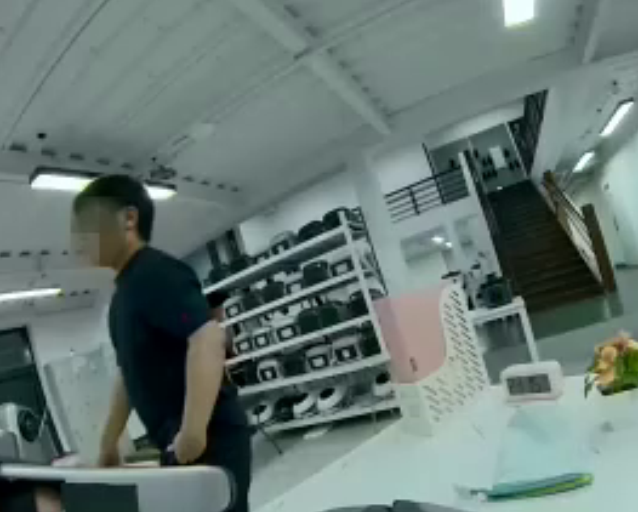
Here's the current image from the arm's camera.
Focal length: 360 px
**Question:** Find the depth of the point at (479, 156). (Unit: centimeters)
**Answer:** The point at (479, 156) sits about 452.6 centimeters away.

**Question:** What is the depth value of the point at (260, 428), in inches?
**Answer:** It's about 149.5 inches away.

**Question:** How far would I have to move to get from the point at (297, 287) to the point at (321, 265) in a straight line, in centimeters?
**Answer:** It comes to 39.1 centimeters.

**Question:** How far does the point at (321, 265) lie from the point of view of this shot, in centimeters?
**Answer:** Estimated at 361.5 centimeters.

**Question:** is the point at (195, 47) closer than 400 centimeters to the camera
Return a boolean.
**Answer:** true

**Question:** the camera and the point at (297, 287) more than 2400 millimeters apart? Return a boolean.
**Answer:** true

